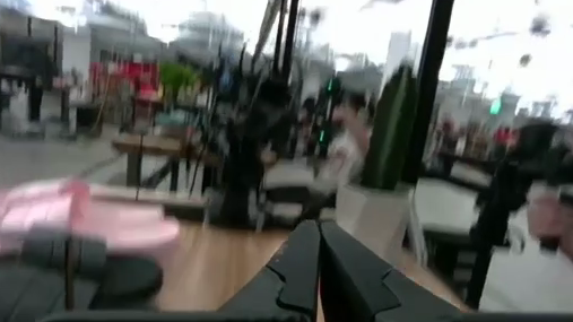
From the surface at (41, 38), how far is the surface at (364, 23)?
Straight-line distance, the surface at (41, 38) to the surface at (364, 23): 4.33 m.
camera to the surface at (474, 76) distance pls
The distance from the camera to the surface at (474, 76) comes out to 4.45 m.
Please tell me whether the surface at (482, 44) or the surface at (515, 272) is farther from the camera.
Comparing the surface at (482, 44) with the surface at (515, 272), the object at greater depth is the surface at (482, 44).
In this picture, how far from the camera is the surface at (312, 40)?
The surface at (312, 40) sits 4.74 m from the camera.
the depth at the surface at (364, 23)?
In this image, the depth of the surface at (364, 23) is roughly 4.62 m.
